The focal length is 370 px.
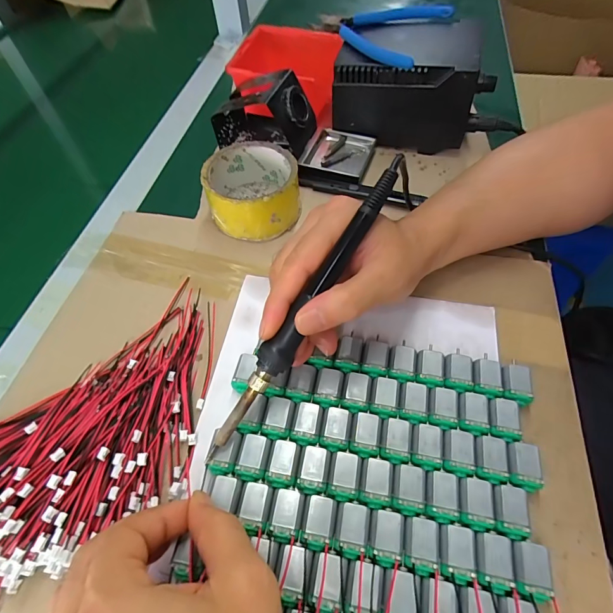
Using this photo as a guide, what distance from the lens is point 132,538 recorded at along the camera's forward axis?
0.551 ft

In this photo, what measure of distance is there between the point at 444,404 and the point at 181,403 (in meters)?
0.179

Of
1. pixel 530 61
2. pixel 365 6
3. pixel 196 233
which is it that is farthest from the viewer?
pixel 530 61

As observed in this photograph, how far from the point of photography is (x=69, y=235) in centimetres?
105.9

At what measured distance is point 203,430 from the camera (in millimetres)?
253

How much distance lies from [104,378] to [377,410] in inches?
7.79

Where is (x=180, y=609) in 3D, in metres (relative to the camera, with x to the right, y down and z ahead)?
(-0.046, 0.111, 0.136)

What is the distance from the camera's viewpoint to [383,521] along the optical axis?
214 millimetres

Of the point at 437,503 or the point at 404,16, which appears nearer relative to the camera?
the point at 437,503

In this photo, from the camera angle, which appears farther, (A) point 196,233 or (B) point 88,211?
(B) point 88,211

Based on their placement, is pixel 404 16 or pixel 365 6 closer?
pixel 404 16

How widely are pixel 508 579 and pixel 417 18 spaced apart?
50.1 centimetres

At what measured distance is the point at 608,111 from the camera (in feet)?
1.007

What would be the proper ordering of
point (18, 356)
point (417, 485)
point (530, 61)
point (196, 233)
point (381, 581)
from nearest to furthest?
point (381, 581)
point (417, 485)
point (18, 356)
point (196, 233)
point (530, 61)

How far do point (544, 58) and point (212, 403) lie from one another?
1278 mm

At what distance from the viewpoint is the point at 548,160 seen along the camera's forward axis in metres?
0.304

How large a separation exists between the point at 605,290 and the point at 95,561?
55.98 inches

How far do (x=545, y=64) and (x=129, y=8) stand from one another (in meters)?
1.180

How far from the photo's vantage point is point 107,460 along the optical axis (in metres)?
0.229

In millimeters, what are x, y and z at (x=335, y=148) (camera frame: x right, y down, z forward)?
(31, -170, 401)

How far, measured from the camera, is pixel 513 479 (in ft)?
0.735

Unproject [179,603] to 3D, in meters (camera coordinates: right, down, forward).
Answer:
(-0.047, 0.111, 0.139)

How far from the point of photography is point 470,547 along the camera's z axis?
0.675 feet
